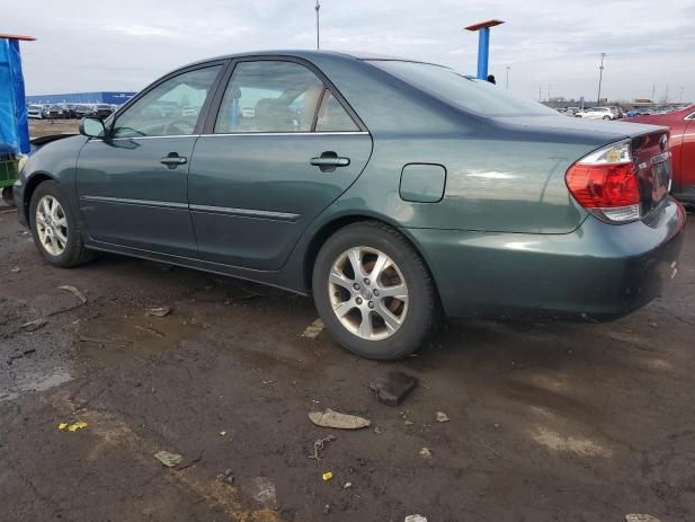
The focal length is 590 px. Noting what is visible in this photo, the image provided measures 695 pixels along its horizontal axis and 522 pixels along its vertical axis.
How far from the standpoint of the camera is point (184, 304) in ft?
13.3

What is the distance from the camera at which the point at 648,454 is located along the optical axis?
2.33 meters

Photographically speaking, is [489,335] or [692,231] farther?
[692,231]

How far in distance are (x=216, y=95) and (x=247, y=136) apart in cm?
46

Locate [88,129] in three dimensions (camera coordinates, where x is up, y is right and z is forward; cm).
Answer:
(95, -186, 423)

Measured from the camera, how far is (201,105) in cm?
375

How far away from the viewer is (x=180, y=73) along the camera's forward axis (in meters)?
3.93

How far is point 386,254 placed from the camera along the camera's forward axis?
2954mm

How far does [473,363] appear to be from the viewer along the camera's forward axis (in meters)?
3.15

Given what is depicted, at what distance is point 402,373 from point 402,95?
4.62 feet

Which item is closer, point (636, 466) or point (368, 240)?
point (636, 466)

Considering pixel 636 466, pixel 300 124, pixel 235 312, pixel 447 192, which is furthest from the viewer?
pixel 235 312

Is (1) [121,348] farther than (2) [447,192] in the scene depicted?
Yes

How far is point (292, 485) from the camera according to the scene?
215 cm

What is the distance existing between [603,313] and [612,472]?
2.20 ft

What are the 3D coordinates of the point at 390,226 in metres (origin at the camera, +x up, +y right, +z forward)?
(0.17, 0.21, 2.95)

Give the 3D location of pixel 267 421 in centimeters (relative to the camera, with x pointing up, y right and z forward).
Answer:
(-70, -35, 259)

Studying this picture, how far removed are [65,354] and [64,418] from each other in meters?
0.75

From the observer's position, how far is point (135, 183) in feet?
13.0

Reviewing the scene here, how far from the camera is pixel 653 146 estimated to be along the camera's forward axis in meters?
2.89

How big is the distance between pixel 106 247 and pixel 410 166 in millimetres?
2679

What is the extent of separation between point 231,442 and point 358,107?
1745 mm

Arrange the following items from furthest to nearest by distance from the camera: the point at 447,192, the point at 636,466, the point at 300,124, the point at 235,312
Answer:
1. the point at 235,312
2. the point at 300,124
3. the point at 447,192
4. the point at 636,466
